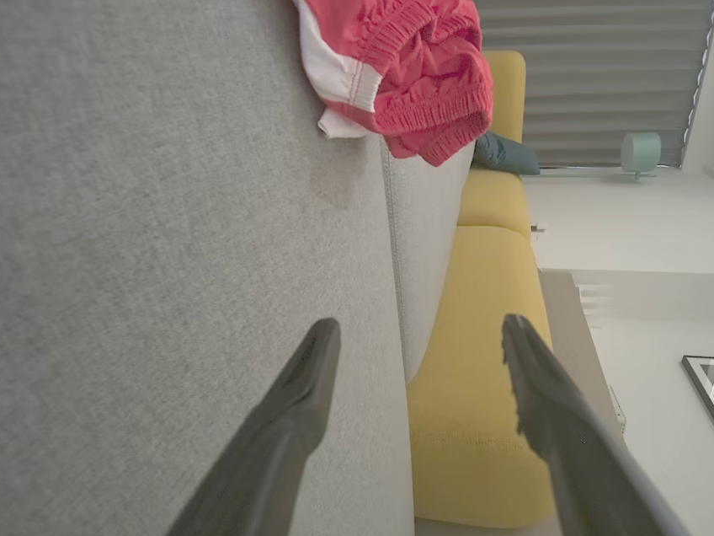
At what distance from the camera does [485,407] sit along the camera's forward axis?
0.819 meters

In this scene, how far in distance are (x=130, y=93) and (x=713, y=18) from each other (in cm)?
421.0

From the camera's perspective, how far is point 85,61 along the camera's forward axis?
12.5cm

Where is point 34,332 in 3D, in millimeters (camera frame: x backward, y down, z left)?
(-115, 17, 83)

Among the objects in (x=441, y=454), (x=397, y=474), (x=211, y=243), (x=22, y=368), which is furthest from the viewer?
(x=441, y=454)

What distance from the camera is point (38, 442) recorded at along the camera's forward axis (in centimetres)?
11.6

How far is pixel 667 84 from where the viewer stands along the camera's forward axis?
3.042 metres

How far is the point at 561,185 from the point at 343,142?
3.274 m

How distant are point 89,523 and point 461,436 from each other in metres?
0.765

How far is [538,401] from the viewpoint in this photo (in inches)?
2.93

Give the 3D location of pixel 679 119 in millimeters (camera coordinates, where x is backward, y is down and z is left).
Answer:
(-3119, -1268, -2694)

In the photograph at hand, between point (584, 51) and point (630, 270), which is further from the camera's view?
point (584, 51)

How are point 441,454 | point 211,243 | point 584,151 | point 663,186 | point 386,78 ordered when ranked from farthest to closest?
point 584,151
point 663,186
point 441,454
point 386,78
point 211,243

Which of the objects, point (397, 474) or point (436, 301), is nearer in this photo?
point (397, 474)

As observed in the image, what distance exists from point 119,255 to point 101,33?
0.064 m

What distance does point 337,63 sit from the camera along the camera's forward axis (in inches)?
8.76

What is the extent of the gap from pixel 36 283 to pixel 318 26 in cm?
16.7

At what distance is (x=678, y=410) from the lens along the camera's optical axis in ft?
4.595

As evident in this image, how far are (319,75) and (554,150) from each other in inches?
151.98

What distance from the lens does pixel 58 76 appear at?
118 mm

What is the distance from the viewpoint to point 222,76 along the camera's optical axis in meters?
0.176

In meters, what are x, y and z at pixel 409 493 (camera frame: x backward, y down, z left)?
(-0.576, 0.330, -0.075)

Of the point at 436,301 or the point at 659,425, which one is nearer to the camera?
the point at 436,301
